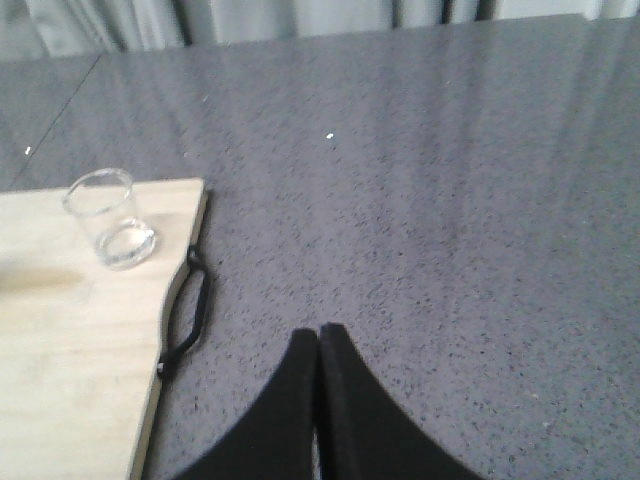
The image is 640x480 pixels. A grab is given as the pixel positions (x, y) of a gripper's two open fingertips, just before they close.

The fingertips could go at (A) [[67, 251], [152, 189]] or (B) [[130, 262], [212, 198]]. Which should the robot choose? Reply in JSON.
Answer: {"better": "A", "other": "misses"}

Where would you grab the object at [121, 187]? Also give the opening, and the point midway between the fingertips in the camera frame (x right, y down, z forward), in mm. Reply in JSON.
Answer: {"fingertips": [[64, 239], [155, 199]], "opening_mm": 71, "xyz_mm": [-163, -8, 378]}

